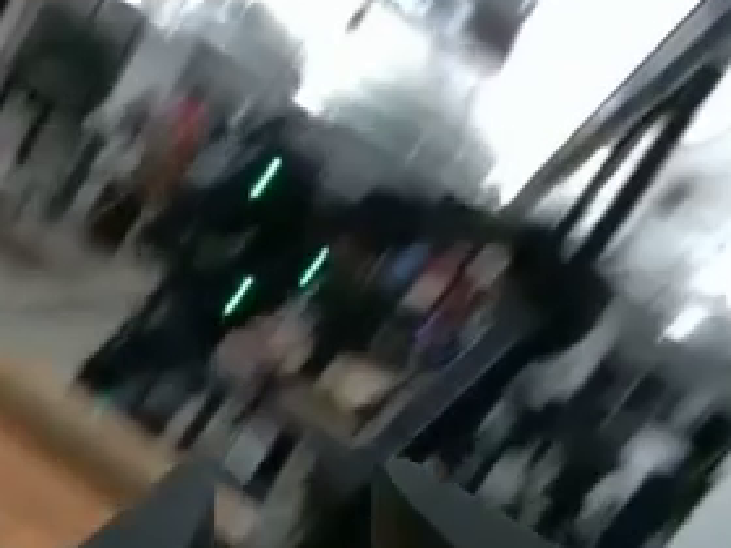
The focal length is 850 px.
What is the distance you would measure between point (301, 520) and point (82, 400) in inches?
10.00

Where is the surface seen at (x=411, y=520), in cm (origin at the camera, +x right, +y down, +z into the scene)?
(0.5, 2.6, 8.8)

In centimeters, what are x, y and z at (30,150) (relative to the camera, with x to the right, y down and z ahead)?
(-185.7, -69.3, 453.5)

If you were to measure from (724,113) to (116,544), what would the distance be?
4.03m

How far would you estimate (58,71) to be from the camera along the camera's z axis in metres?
4.48

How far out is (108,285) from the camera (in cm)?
468.4

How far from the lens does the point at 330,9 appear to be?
448.8 centimetres

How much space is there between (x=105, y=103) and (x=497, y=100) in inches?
80.50

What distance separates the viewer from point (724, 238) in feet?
12.74

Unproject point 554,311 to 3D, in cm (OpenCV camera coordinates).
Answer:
(14.6, 3.2, 70.1)

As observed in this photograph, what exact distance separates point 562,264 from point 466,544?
2.094 feet

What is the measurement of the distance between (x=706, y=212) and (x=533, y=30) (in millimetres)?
1166

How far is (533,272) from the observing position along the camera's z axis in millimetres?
690

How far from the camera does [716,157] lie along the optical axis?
3.85m

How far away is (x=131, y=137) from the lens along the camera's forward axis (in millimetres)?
4584

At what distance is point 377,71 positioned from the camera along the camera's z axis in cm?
449.4

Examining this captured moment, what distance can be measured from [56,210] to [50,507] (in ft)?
13.90

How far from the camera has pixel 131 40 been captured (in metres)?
4.50
